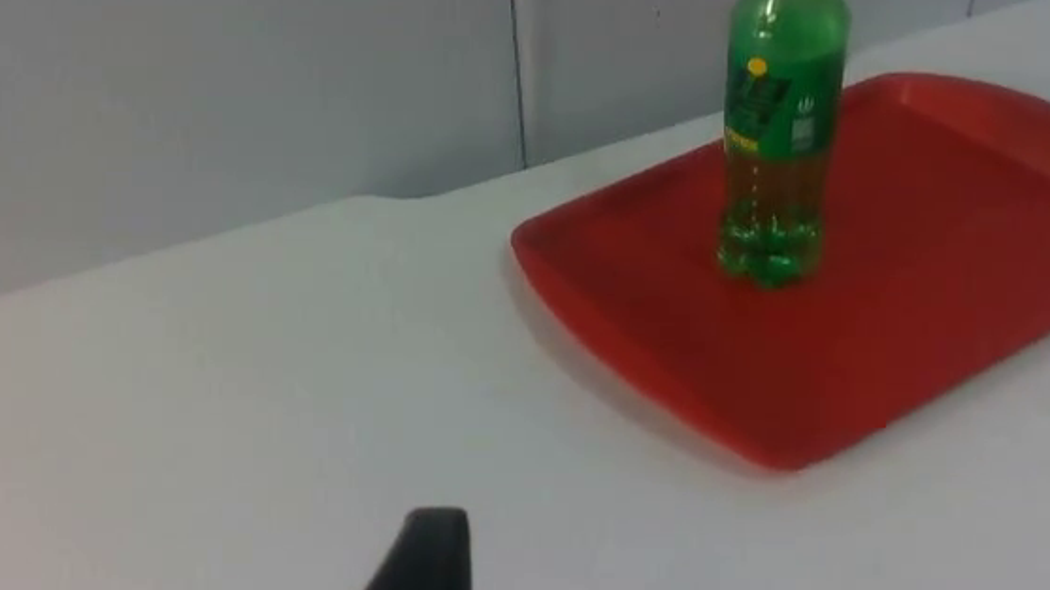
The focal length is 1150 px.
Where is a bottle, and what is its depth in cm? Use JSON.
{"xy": [788, 31], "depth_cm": 58.8}
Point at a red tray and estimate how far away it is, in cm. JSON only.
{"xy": [960, 204], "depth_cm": 74.5}
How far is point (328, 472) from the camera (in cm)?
59.8
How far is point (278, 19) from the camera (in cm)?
71.3
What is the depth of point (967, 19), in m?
0.960
